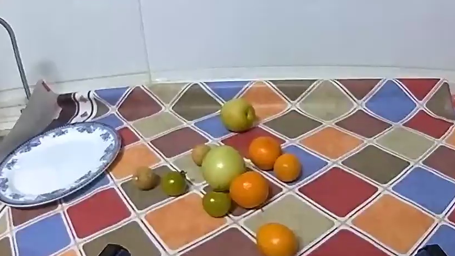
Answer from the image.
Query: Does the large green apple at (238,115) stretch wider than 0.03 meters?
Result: Yes
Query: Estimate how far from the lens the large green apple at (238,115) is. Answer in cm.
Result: 47.4
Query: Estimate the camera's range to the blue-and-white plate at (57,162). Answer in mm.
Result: 432
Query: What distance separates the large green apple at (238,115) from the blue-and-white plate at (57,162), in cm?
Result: 28.2
